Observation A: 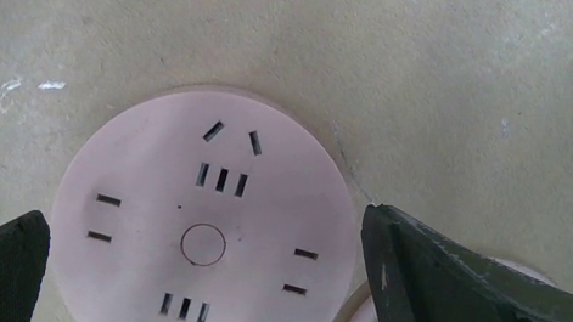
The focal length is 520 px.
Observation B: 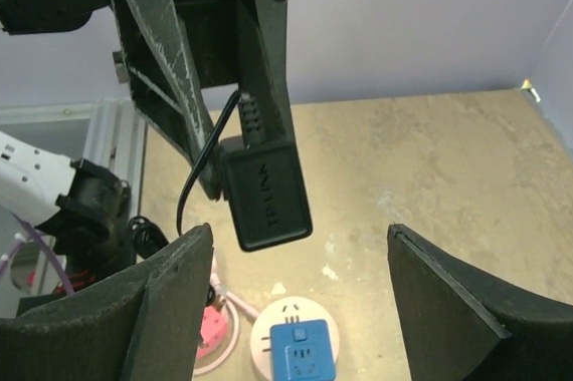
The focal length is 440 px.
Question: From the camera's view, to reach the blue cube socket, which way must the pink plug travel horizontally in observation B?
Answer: Right.

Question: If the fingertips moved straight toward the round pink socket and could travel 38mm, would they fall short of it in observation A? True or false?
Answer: False.

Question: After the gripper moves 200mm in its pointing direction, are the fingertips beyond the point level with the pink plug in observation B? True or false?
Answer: True.

